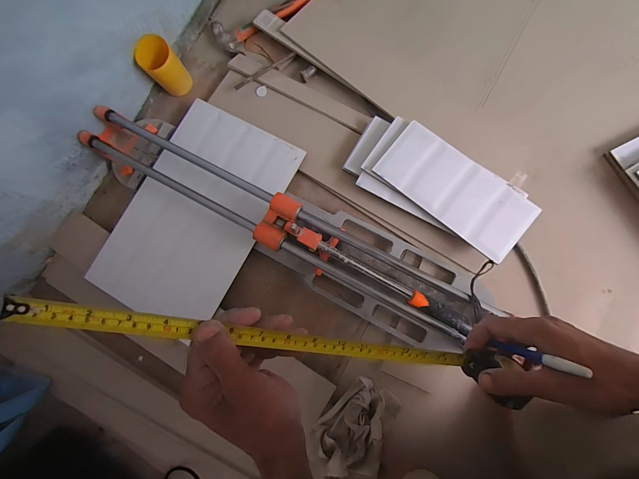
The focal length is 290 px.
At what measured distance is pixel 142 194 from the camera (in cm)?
51.6

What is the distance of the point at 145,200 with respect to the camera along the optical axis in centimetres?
51.5

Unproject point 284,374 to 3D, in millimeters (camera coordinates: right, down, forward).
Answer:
(-90, 345, 751)

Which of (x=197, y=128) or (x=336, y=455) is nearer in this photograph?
(x=336, y=455)

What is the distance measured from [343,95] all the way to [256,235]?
0.335m

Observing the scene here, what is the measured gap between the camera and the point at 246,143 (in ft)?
1.762

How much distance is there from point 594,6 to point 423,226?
1.801 feet

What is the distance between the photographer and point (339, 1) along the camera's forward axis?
607 mm

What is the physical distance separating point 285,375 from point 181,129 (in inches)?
24.11

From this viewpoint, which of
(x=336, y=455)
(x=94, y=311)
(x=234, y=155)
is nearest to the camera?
(x=94, y=311)

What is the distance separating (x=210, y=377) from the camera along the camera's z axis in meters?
0.228

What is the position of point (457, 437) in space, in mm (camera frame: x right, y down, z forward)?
(218, 312, 464)

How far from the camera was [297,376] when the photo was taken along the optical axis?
2.564 ft

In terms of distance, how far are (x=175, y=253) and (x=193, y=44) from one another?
1.510 ft

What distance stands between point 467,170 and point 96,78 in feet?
2.140

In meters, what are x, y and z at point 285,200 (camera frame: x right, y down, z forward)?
(-0.054, -0.062, 0.464)

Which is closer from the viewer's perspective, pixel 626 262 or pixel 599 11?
pixel 626 262

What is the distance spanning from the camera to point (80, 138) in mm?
516

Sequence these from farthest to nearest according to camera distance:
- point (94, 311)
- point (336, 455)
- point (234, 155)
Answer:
point (234, 155)
point (336, 455)
point (94, 311)

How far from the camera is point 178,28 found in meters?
0.589

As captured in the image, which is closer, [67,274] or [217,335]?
[217,335]

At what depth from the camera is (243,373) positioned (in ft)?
0.751

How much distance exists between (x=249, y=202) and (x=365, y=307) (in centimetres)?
27.0
